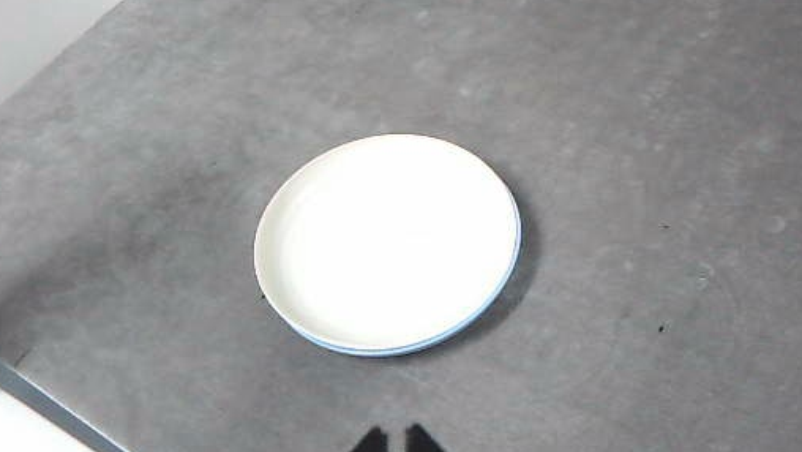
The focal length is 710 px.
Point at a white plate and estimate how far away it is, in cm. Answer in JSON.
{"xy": [384, 241], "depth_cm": 56.0}
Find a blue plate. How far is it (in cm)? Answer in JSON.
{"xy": [507, 263], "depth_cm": 50.3}
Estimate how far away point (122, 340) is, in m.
0.581
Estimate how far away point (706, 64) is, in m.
0.604
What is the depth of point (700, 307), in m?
0.478
